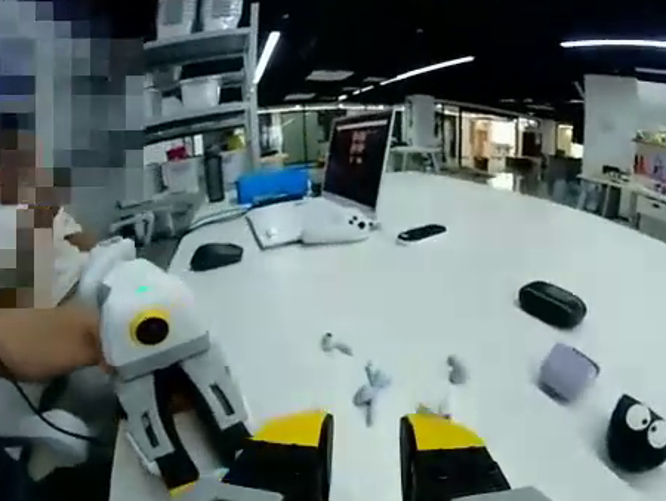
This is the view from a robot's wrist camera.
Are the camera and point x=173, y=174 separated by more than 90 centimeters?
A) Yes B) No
A) Yes
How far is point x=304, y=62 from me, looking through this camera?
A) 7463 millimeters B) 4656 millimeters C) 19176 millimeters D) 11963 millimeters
B) 4656 millimeters
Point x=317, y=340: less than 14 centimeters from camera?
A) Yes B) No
B) No
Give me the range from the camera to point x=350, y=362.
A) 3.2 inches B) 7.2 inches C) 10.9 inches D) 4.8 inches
C) 10.9 inches
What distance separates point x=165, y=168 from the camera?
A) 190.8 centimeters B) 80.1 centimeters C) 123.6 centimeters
A) 190.8 centimeters
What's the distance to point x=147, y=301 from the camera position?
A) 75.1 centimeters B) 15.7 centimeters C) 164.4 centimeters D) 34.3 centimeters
B) 15.7 centimeters
